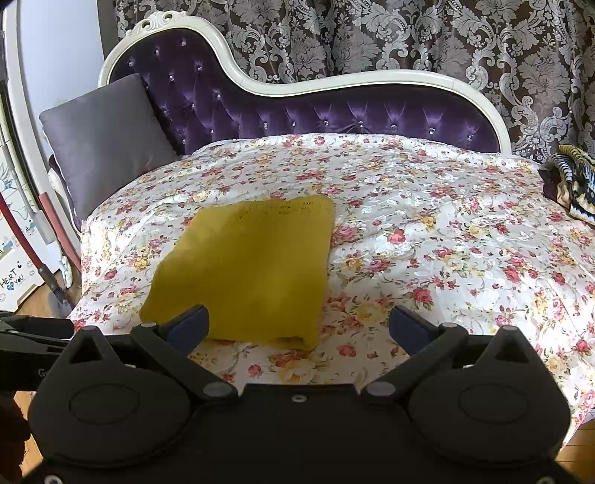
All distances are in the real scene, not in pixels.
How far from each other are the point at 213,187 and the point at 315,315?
1.215 feet

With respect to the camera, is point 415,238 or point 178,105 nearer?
point 415,238

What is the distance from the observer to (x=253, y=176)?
20.84 inches

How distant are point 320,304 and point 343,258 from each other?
84mm

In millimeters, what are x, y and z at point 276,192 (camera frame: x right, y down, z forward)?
(-41, -87, 461)

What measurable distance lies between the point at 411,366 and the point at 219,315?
0.224m

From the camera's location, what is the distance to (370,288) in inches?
10.33

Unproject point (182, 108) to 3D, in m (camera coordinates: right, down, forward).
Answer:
(-0.380, -0.438, 0.759)

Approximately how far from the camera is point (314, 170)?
20.69 inches

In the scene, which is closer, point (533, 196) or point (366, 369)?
point (366, 369)

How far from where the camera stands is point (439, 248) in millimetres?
310

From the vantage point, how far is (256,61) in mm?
685

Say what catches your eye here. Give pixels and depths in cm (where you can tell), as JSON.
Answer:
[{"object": "patterned dark cloth", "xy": [575, 186]}, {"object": "floral cover", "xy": [446, 231], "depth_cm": 33.6}]

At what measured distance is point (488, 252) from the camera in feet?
0.962

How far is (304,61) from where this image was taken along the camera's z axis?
2.119ft

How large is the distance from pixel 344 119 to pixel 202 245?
1.637 ft

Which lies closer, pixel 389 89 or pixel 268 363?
pixel 268 363

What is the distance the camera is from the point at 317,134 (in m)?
0.644
